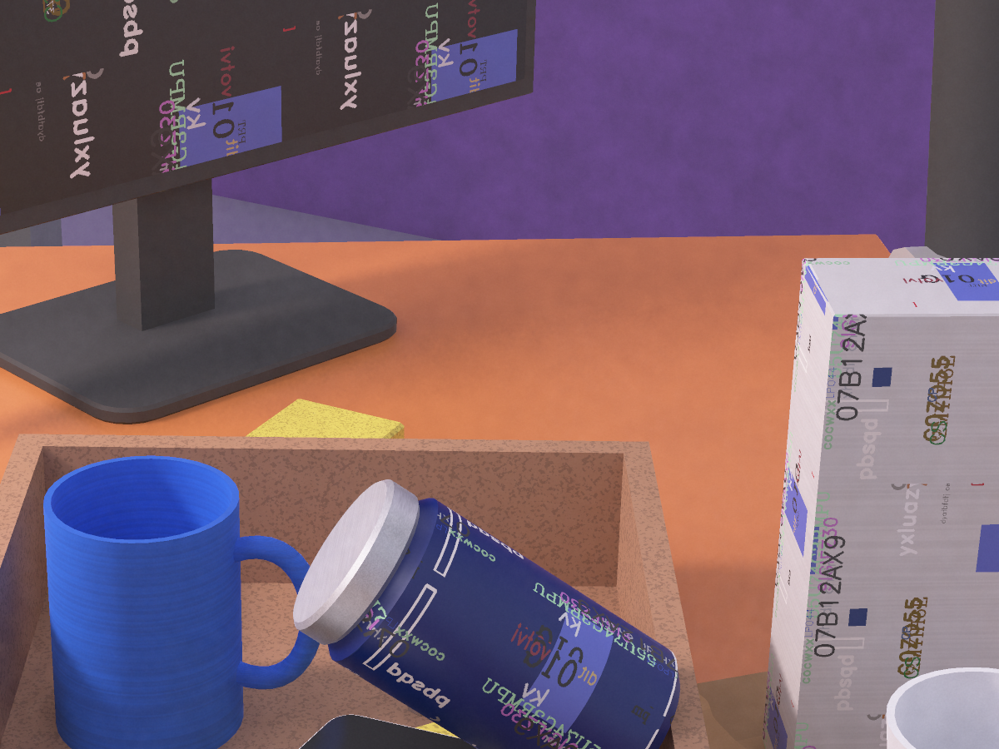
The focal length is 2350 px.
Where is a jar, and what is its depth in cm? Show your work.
Location: (480, 632)
Endpoints: (440, 725), (541, 568)
Span in pixels = √((541 - 440)² + (725 - 568)²) = 187 px
Physical span ≈ 7.0 cm
Distance = focal length × physical span / span in pixels = 2350 × 7.0 / 187 = 88.0 cm
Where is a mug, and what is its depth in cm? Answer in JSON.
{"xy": [154, 605], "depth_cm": 95.9}
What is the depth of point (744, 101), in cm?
354.2
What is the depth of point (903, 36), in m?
3.395
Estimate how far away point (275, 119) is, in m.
1.413
